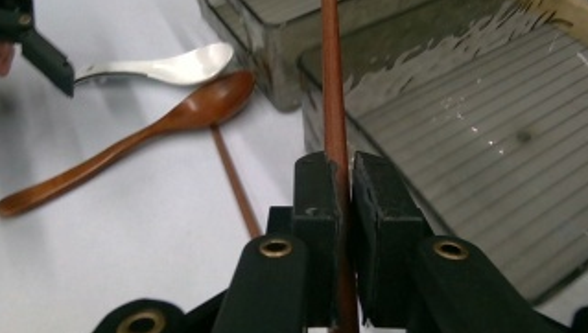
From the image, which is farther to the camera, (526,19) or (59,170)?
(526,19)

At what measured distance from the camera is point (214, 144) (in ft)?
0.904

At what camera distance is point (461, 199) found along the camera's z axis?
240mm

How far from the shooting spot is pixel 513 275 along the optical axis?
21.3cm

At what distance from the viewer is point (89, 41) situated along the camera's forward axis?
0.349m

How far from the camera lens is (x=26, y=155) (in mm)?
281

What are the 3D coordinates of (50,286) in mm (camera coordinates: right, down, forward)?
(-137, 67, 227)

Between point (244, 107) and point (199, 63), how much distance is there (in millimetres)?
52

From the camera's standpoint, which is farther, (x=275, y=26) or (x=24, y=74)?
(x=24, y=74)

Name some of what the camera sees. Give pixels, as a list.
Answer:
- wooden chopstick (332,52)

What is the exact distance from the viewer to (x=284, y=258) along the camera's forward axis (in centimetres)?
6.5

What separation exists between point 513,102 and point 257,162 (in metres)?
0.186

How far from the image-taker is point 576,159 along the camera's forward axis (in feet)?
0.822

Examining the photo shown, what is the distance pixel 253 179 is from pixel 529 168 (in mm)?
175

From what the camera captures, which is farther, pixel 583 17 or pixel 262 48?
pixel 583 17

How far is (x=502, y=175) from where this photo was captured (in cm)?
24.7

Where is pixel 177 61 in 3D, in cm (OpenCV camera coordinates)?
(-9.1, -8.2, 31.2)

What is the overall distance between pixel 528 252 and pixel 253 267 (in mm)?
209
